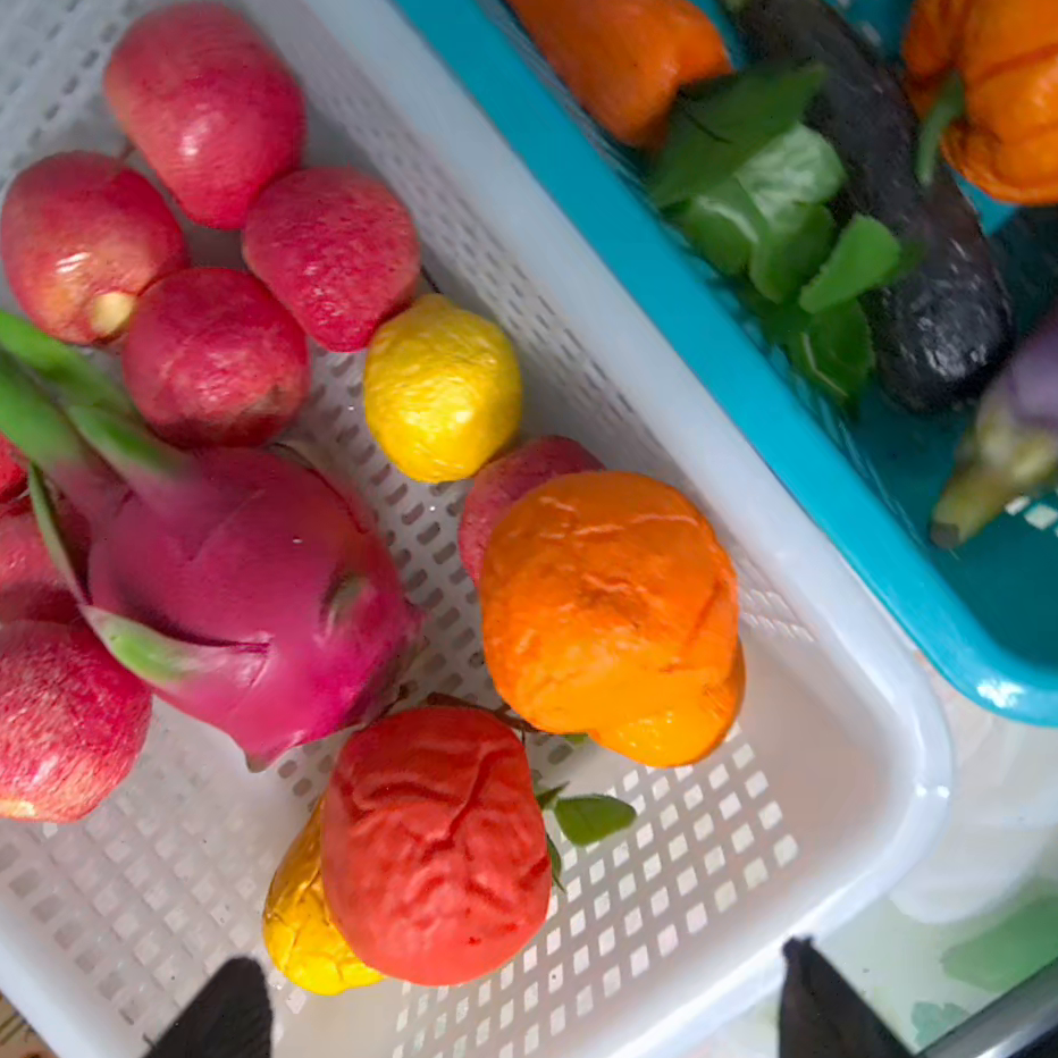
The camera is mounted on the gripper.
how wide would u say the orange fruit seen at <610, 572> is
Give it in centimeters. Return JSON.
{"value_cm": 6.2}

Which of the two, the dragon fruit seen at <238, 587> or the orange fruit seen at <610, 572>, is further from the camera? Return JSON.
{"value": "dragon fruit"}

